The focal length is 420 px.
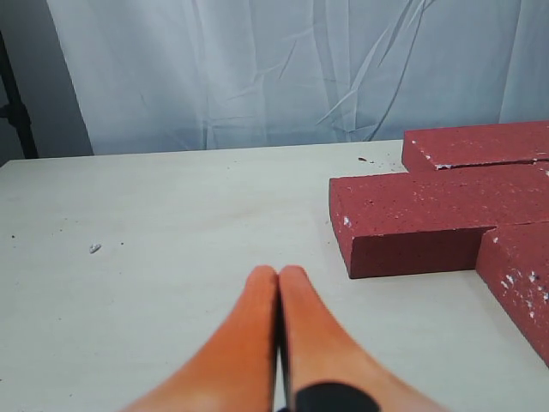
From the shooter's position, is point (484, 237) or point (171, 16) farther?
point (171, 16)

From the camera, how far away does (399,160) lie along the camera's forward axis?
0.623 meters

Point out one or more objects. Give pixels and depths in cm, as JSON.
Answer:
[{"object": "dark stand", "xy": [13, 103], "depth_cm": 70.1}]

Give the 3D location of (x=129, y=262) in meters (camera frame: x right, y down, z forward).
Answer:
(-0.150, 0.079, 0.446)

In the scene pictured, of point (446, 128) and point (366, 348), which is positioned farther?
point (446, 128)

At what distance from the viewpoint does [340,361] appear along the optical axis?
0.071 meters

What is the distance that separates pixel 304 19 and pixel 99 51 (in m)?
0.329

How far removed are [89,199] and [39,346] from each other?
0.251 metres

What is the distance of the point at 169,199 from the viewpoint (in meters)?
0.560

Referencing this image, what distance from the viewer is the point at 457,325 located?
0.350 meters

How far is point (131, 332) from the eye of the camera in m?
0.361

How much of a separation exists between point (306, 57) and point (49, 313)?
0.506m

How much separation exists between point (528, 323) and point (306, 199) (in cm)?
27.6

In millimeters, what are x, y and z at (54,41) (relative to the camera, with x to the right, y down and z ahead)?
(-347, -231, 679)

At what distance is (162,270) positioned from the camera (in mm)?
430

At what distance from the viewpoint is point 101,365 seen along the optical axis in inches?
13.12

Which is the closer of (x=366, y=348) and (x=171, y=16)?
(x=366, y=348)

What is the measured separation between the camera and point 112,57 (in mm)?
684
